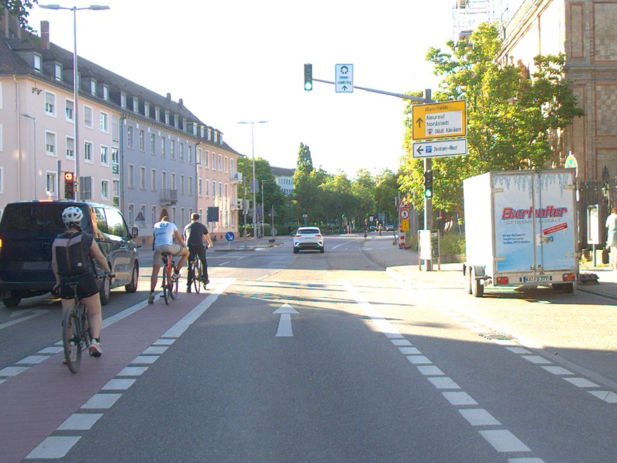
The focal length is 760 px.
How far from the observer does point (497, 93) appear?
26.8 meters

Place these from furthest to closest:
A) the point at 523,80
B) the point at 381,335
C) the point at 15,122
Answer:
the point at 15,122
the point at 523,80
the point at 381,335

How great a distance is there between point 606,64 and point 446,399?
73.9 ft

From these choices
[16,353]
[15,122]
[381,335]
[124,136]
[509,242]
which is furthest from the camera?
[124,136]

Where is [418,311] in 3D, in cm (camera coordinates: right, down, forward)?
(212, 146, 1454)

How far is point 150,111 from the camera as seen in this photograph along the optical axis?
76.5 meters

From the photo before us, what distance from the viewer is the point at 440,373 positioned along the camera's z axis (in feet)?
27.3

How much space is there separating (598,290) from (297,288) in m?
7.49

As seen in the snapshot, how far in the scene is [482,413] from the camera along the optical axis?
646 centimetres

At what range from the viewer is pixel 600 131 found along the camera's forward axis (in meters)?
26.4

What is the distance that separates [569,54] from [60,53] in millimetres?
53373

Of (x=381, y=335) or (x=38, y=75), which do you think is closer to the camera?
(x=381, y=335)

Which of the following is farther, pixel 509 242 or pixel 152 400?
pixel 509 242

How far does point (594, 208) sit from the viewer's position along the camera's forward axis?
75.4 ft

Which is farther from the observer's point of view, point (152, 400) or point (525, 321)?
point (525, 321)

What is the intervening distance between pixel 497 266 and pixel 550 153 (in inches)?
422

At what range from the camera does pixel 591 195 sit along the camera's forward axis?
26.1 meters

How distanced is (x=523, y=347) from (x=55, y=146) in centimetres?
5037

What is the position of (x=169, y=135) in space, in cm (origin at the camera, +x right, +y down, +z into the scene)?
(-1445, -948, 8020)

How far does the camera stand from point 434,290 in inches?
731

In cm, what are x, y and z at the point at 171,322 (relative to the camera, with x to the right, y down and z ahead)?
(-226, 144, 1284)

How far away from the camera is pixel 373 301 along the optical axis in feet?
54.2

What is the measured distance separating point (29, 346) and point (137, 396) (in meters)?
3.79
